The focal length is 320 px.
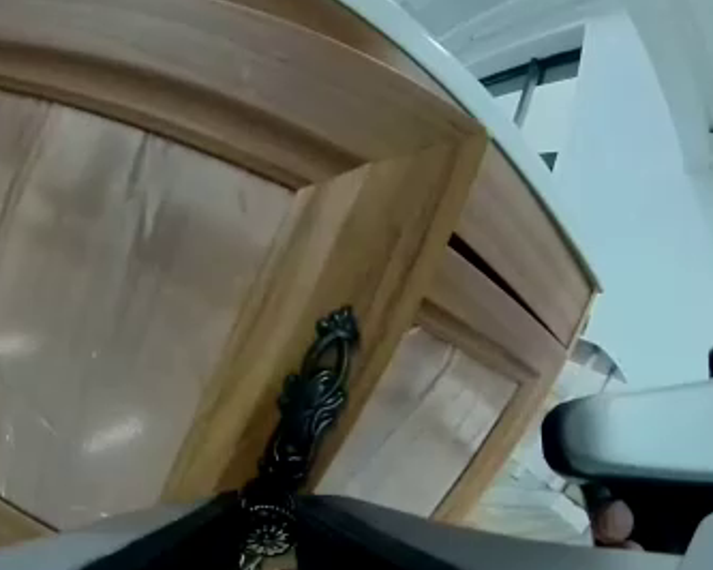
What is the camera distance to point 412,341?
22.3 cm

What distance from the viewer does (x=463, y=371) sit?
0.255 meters

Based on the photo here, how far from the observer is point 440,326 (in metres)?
0.230

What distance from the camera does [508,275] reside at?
253 mm

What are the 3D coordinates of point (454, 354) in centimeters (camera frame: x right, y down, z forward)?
(7.5, 5.1, 24.5)

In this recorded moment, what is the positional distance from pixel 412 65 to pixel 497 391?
0.852 feet

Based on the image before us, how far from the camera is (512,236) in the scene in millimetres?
247

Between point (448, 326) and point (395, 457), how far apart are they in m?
0.111

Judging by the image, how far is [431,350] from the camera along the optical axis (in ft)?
0.764

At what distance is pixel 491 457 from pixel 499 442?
1.8 cm

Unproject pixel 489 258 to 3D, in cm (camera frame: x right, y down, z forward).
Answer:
(9.5, -2.0, 23.8)

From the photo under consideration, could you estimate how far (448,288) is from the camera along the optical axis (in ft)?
0.730

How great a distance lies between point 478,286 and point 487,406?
0.391ft

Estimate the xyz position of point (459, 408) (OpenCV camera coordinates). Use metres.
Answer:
(0.089, 0.100, 0.264)

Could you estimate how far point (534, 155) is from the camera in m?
0.243

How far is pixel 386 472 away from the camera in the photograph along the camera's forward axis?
0.242 m
